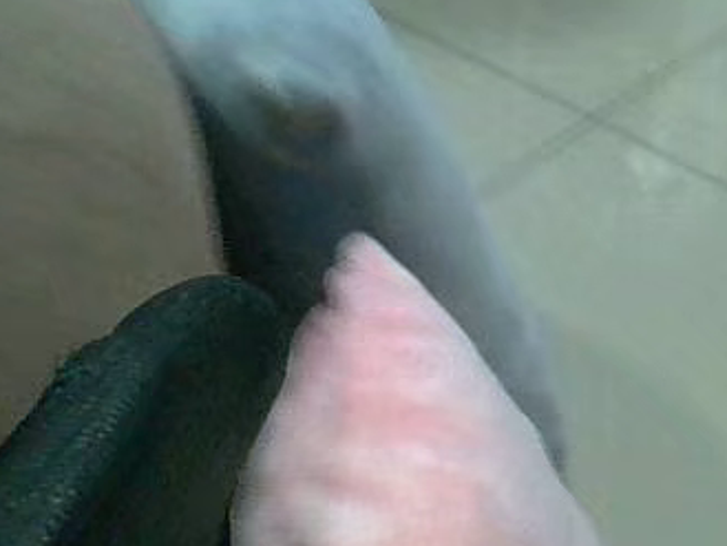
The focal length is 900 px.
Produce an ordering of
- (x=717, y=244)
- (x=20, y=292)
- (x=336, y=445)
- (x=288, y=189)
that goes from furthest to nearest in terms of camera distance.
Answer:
(x=717, y=244)
(x=288, y=189)
(x=336, y=445)
(x=20, y=292)

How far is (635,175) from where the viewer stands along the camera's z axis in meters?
0.869

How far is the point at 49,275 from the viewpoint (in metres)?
0.228

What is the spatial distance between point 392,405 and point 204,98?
0.465 feet

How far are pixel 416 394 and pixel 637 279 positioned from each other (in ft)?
1.723

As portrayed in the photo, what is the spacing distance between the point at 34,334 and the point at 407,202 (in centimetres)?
21.5

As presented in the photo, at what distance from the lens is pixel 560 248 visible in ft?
2.636

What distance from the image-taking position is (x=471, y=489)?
0.894ft

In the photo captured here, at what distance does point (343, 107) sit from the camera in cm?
34.4

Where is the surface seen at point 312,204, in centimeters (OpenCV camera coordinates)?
(-2.0, -2.7, 36.8)

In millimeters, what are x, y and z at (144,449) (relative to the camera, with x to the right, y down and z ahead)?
(-17, 14, 72)

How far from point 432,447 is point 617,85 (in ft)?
2.592

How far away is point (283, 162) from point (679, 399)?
0.449 metres

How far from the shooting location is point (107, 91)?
0.292 m

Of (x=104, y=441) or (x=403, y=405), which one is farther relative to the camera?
(x=403, y=405)

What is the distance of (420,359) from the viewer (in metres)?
0.314

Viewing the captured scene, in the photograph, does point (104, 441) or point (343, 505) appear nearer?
point (104, 441)

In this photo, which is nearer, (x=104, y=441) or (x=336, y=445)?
(x=104, y=441)

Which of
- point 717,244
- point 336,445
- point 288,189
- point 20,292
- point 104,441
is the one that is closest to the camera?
point 104,441

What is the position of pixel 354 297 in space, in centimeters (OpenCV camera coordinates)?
(-0.3, 0.9, 33.3)

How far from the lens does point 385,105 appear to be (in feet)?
1.235

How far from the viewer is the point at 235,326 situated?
0.092 metres
